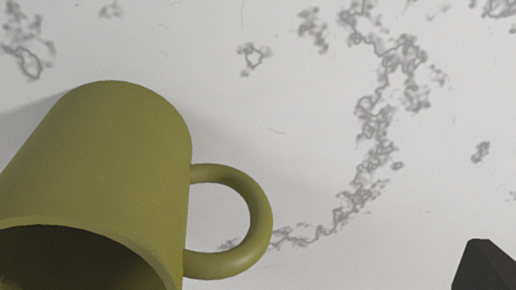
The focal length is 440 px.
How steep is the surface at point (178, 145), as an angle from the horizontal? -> roughly 90°
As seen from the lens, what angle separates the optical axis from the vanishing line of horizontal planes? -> roughly 61°
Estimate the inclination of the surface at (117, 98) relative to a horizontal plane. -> roughly 90°
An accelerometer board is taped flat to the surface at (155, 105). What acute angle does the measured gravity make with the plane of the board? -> roughly 0°
